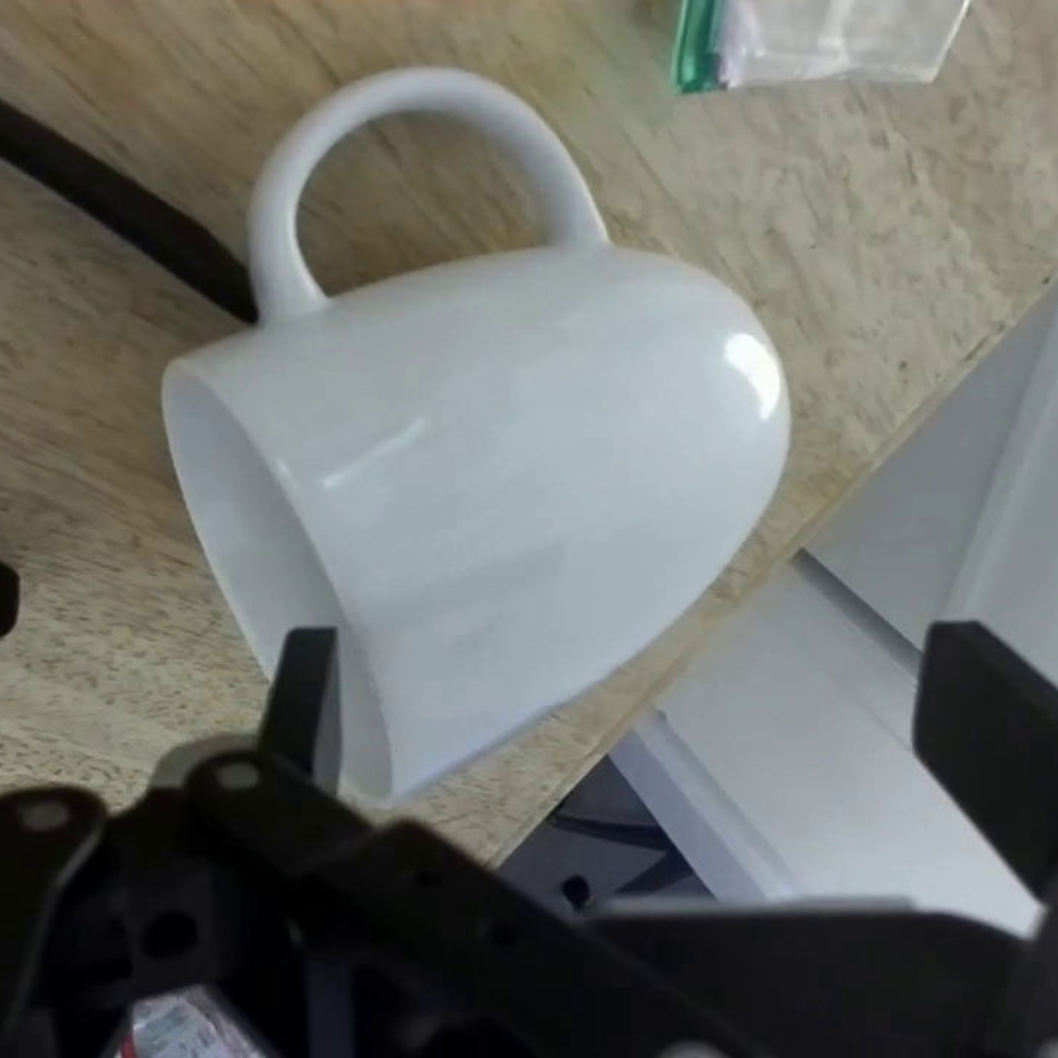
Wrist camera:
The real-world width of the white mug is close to 0.11 metres.
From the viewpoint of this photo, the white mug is 0.17 metres away.
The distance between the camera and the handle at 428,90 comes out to 0.20 metres.
